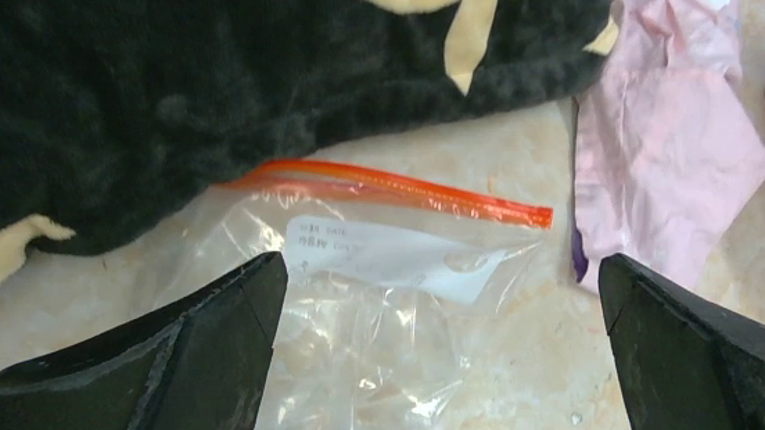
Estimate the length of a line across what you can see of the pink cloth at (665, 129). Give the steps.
Physical span ≈ 14.4 cm
Edges: (578, 129), (753, 129)
Span in the image = 753 - 578 = 175 px
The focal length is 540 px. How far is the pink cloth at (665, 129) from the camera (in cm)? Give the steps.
Distance = focal length × physical span / span in the image = 540 × 14.4 / 175 = 44.4 cm
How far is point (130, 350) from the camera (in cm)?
8.1
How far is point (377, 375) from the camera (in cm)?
36.1
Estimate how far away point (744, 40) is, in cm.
62.0
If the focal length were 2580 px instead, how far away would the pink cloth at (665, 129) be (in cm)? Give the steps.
Distance = focal length × physical span / span in the image = 2580 × 14.4 / 175 = 212.3 cm
